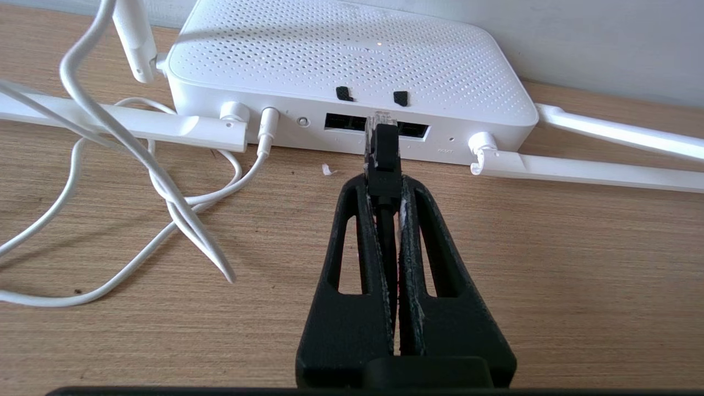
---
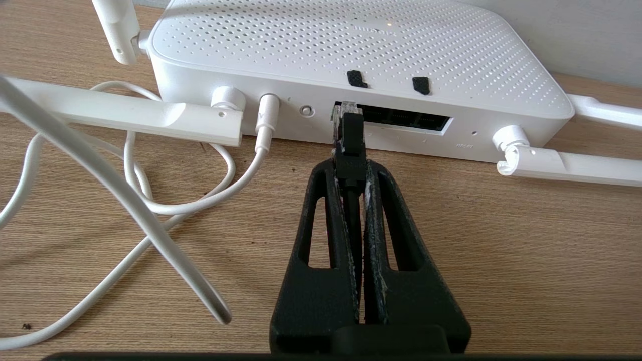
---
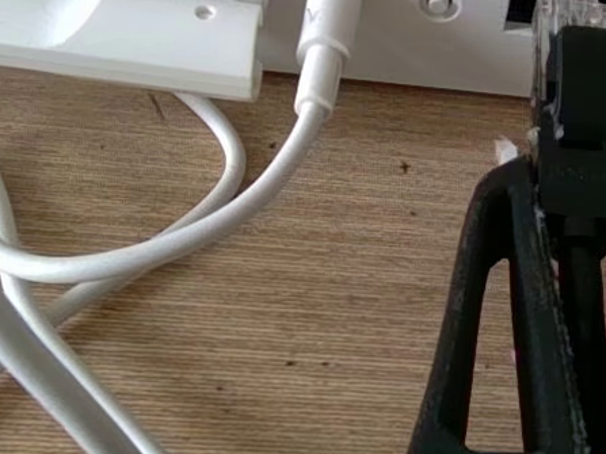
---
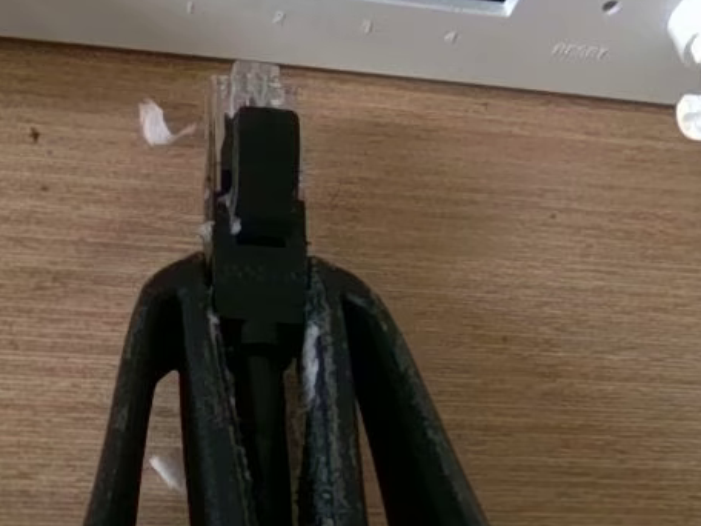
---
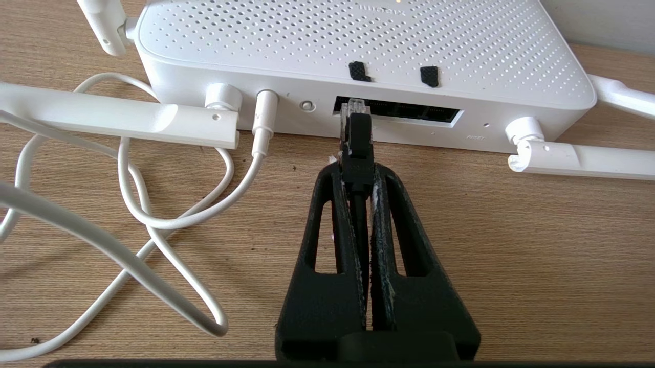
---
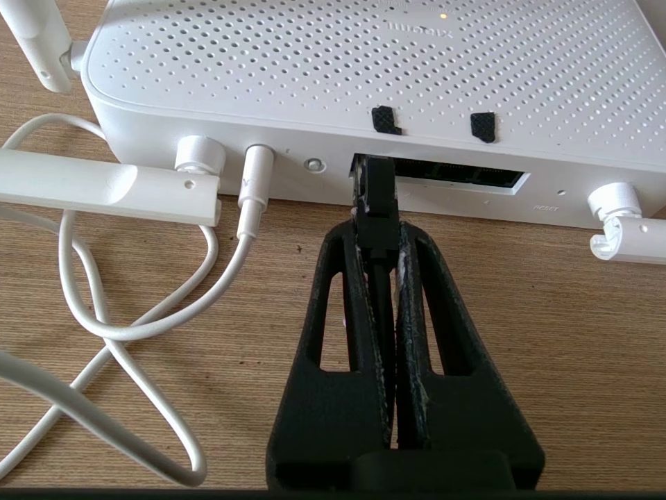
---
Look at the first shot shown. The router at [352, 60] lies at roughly 19.8 cm from the camera.
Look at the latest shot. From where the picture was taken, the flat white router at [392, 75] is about 13.9 cm away.
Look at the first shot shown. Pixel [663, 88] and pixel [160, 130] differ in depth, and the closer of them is pixel [160, 130].
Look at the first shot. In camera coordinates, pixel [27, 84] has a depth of 19.2 cm.
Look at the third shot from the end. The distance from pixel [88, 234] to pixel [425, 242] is 4.9 cm.
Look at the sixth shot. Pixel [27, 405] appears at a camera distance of 11.3 cm.
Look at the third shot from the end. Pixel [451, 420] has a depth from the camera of 13.4 cm.
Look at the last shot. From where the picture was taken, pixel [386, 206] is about 11.8 cm away.
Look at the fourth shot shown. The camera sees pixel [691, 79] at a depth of 17.5 cm.
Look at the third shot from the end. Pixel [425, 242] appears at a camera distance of 14.9 cm.
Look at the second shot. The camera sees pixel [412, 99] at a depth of 13.8 cm.
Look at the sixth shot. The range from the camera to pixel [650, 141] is 14.0 cm.
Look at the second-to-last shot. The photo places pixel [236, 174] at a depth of 13.9 cm.
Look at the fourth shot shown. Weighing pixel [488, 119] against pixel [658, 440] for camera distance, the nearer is pixel [658, 440].
